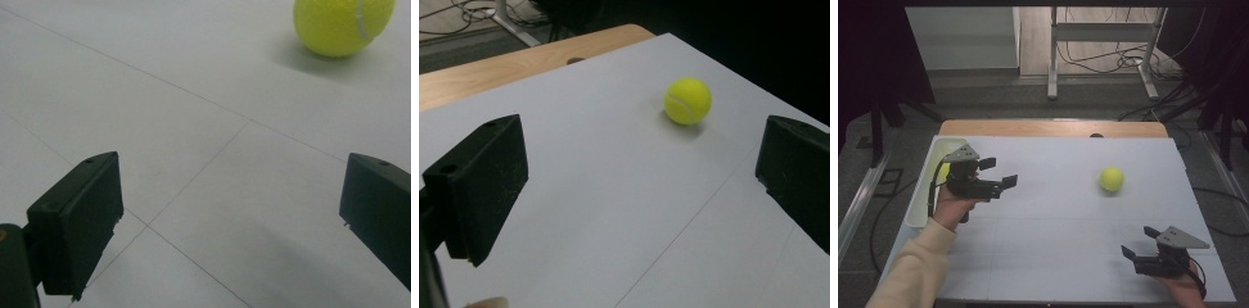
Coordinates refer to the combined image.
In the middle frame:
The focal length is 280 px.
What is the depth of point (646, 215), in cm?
29.3
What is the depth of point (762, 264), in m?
0.28
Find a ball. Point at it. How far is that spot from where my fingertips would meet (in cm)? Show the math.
Where the fingertips would meet: pixel (636, 142), depth ≈ 10.8 cm
Ball: pixel (686, 100), depth ≈ 37.2 cm
Ahead = object depth - fingertip depth = 37.2 - 10.8 = 26.4 cm
Right of the fingertips ≈ 7.8 cm
Down from the fingertips ≈ -6.7 cm
Straight-line distance = √(ahead² + right² + down²) = √(26.4² + 7.8² + (-6.7)²) = 28.3 cm
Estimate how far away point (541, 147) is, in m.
0.32
